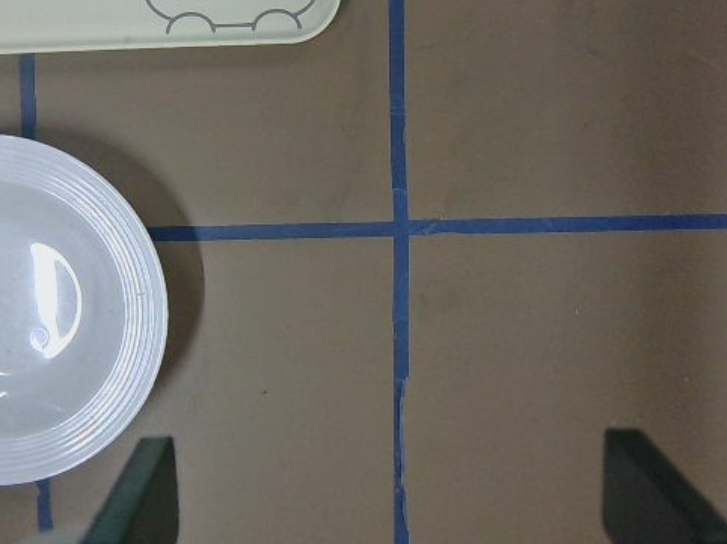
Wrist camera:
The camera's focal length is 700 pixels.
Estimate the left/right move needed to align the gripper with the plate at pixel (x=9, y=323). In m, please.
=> Looks like 0.230 metres to the left.
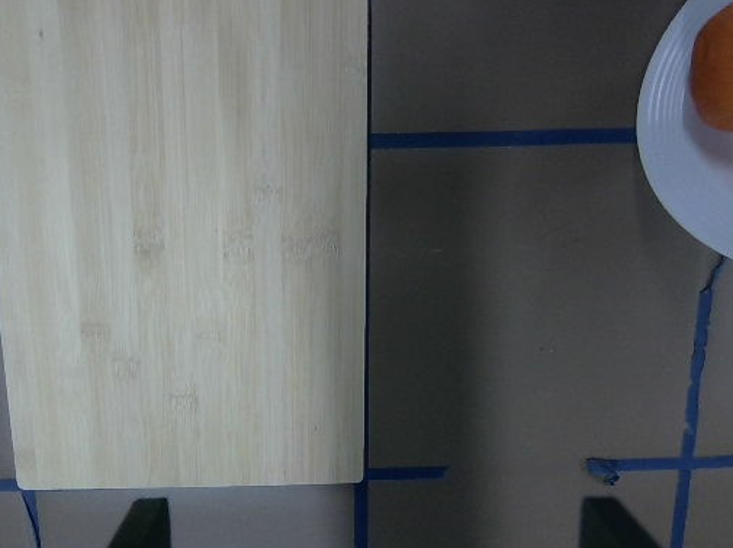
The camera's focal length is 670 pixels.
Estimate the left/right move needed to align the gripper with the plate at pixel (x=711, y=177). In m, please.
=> Looks like 0.245 metres to the right.
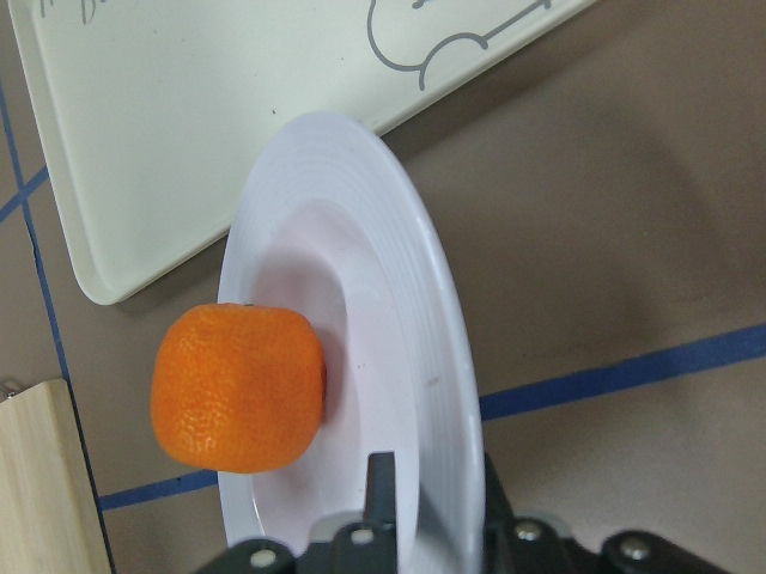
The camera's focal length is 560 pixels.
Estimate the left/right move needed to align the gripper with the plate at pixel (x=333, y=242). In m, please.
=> Looks like 0.030 metres to the left.
